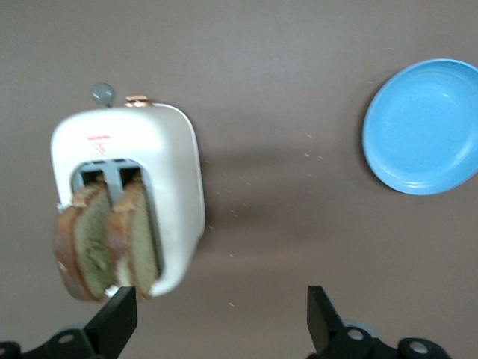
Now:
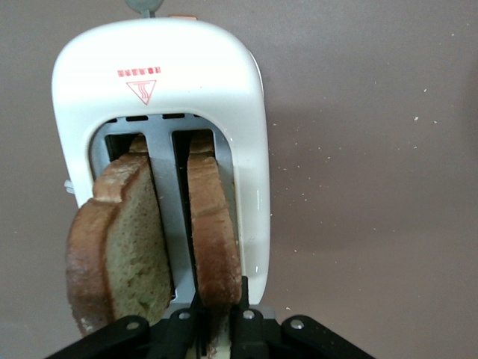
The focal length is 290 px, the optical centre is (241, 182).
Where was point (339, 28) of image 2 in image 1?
[245, 97]
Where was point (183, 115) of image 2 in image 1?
[124, 160]
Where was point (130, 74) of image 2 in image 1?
[93, 139]
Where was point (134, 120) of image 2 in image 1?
[97, 163]
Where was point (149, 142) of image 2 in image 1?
[106, 175]
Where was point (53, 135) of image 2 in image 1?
[50, 172]
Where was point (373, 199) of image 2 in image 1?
[285, 214]
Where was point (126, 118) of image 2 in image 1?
[93, 162]
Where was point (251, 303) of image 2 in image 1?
[174, 277]
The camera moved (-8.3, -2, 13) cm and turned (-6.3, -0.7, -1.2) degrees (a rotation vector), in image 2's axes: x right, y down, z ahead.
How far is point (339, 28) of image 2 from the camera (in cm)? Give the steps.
In image 1: (245, 97)
Lens distortion: small
Corrected for the turn = (245, 97) rotated by (6.3, 0.7, 1.2) degrees = (251, 61)
Disparity in x = 251 - 339 = -88 px
Pixels from centre = 251 - 241 = 10 px
Depth = (focal length · move right - pixels from centre · move ahead) / disparity = (290 · (-8.3) - 10 · 13) / (-88) = (-2407 - 130) / (-88) = -2537 / (-88) = 28.8 cm
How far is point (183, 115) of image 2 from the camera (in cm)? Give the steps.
In image 1: (124, 160)
Lens distortion: small
Corrected for the turn = (124, 160) rotated by (6.3, 0.7, 1.2) degrees = (127, 125)
Disparity in x = 127 - 183 = -56 px
Pixels from centre = 127 - 241 = -114 px
Depth = (focal length · move right - pixels from centre · move ahead) / disparity = (290 · (-8.3) - (-114) · 13) / (-56) = (-2407 - (-1482)) / (-56) = -925 / (-56) = 16.5 cm
